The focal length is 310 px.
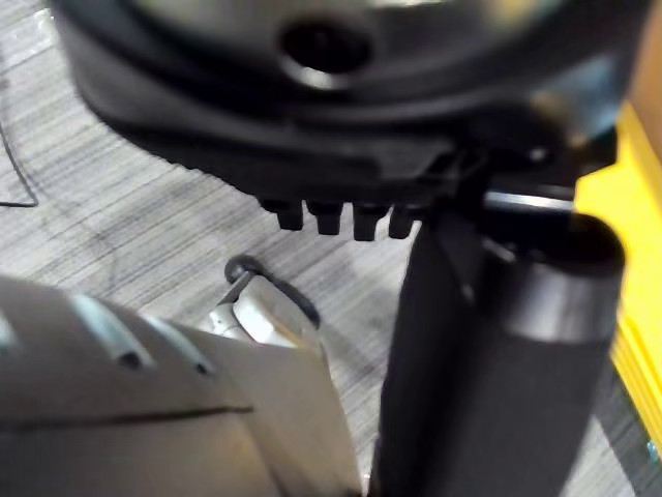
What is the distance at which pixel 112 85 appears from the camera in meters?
0.04

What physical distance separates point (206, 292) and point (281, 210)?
498 millimetres

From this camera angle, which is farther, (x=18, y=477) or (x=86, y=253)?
(x=86, y=253)

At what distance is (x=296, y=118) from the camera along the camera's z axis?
0.04 metres

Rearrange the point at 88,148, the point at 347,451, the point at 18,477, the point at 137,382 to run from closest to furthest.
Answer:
1. the point at 18,477
2. the point at 137,382
3. the point at 347,451
4. the point at 88,148

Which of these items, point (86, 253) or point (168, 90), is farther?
point (86, 253)

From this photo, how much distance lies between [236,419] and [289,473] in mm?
23

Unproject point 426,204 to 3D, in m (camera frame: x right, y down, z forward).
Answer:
(0.017, -0.013, 0.064)

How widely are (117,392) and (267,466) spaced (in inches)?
1.80

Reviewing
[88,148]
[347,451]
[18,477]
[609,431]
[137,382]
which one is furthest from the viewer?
[609,431]

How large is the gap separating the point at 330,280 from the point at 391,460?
0.52 meters

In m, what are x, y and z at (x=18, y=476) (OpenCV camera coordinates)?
(-0.043, 0.027, 0.039)

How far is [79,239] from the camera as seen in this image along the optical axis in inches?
20.21

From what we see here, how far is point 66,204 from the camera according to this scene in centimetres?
50.7

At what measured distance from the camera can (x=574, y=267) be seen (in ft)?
0.12

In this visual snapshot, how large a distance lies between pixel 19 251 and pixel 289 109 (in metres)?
0.70

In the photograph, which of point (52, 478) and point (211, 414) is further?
point (211, 414)

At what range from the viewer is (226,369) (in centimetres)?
7.1

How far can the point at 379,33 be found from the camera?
36mm

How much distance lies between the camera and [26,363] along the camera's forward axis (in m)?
0.05

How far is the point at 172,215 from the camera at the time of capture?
20.82 inches

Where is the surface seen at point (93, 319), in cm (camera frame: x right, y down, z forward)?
(-5.3, 1.1, 6.6)

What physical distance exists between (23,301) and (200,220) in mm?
523
